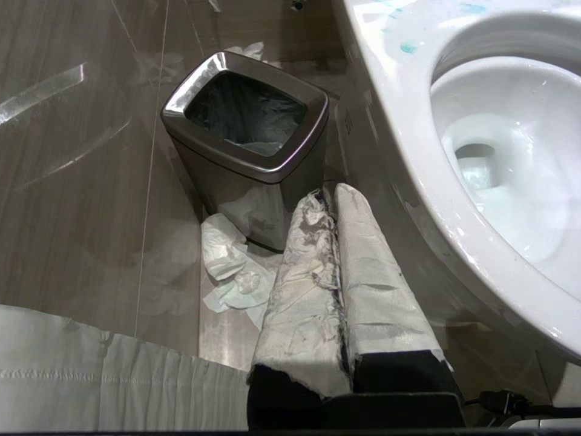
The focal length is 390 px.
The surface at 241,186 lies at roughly sixty-four centimetres from the camera.
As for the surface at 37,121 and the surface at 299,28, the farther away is the surface at 299,28.
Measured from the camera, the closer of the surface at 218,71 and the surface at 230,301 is the surface at 218,71.
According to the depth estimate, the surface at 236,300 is seventy-nine centimetres from the camera.
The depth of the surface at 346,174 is eighty-nine centimetres.
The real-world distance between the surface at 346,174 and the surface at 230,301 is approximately thirty-seven centimetres.
